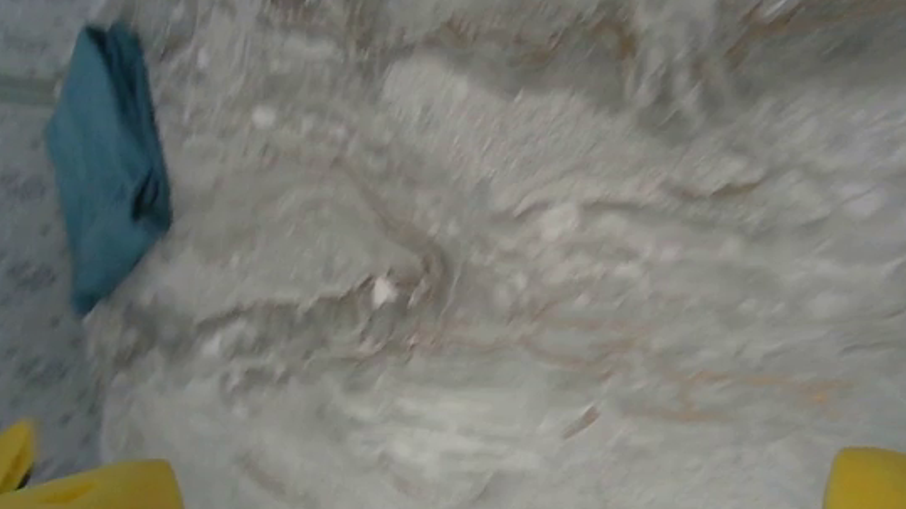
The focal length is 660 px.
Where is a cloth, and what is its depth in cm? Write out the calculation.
Pixel: (103, 145)
Edges: (86, 27), (126, 276)
Size in the image = sqrt((126 - 86)^2 + (276 - 27)^2) = 252 px
Physical size: about 23.0 cm
Distance = focal length * physical size / size in the image = 660 * 23.0 / 252 = 60.2 cm
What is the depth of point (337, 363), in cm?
41.7
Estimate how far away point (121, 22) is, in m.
0.649
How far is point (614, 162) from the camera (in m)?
0.283
